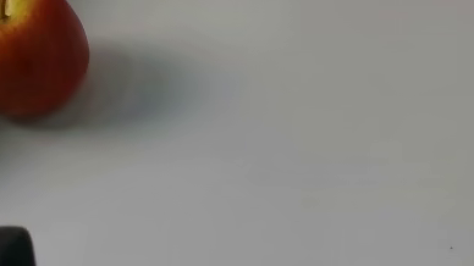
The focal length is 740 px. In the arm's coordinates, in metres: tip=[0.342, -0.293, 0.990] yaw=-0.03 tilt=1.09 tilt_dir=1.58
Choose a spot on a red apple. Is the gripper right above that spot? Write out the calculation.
Red apple: at (17, 49)
Going straight down, the gripper lands: below the image
Offset right in the image ~ -0.172 m
Offset up in the image ~ 0.223 m
Image right, in the arm's axes = (cos(yaw), sin(yaw)) = (cos(-0.03), sin(-0.03)) = (1.000, -0.030)
Image up, in the arm's axes = (-sin(yaw), cos(yaw)) = (0.030, 1.000)
Move = offset right * image right + offset up * image up = -0.172 * (1.000, -0.030) + 0.223 * (0.030, 1.000) = (-0.165, 0.228) m
Goal = tip + move = (0.342, -0.293) + (-0.165, 0.228) = (0.177, -0.065) m
Length of the move = sqrt((-0.165)**2 + 0.228**2) = 0.281 m
Lined up (within 0.02 m)? 0.281 >= 0.02, so no
